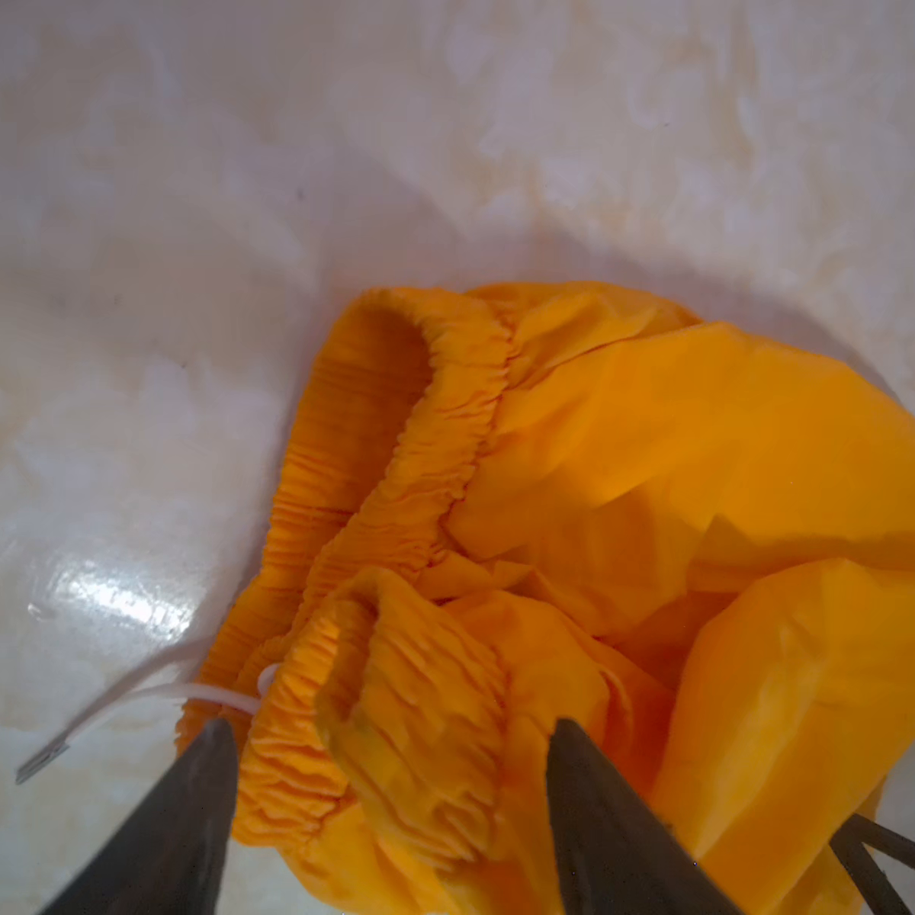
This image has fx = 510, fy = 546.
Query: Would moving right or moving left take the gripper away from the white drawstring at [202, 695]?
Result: Right
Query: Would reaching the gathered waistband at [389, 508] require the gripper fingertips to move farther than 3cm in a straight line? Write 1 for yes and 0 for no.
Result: 1
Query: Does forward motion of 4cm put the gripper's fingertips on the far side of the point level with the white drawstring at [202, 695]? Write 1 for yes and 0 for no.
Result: 0
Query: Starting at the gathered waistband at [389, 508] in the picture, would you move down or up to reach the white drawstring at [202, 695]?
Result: Down
